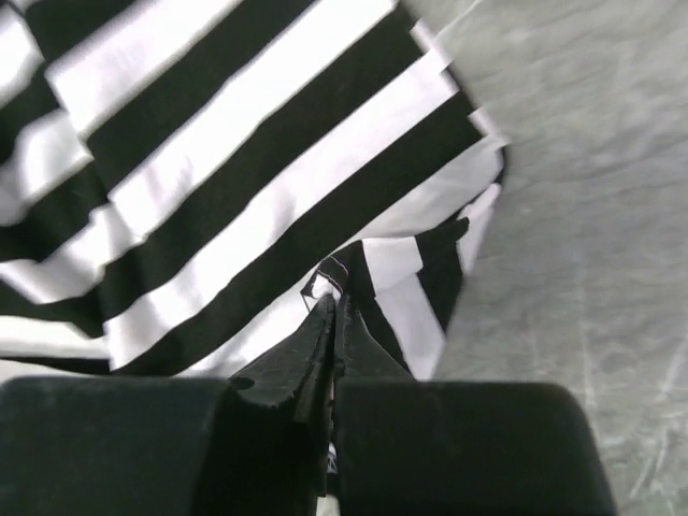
- Find the distance between the spot at column 654, row 235 and the spot at column 439, row 59.
1. 4.7in 2. 7.7in
- 1
- How far does the spot at column 296, row 54 lie from the point of view of this shot?
1. 6.2in 2. 3.2in
- 1
- Camera distance of the spot at column 439, row 59?
1. 50.3in 2. 6.3in 3. 12.6in 4. 25.2in
- 2
- Could you estimate how far the spot at column 258, row 243 is from the camera?
1. 6.7in 2. 4.6in 3. 9.8in
- 1
